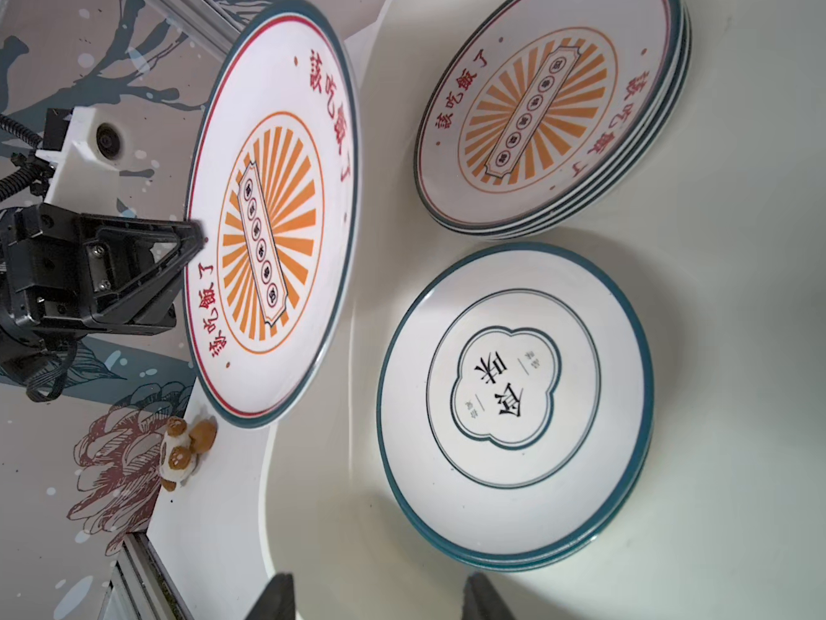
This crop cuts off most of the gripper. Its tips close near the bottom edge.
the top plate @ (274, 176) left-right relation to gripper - Left.
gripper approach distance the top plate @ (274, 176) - 6.3 inches.
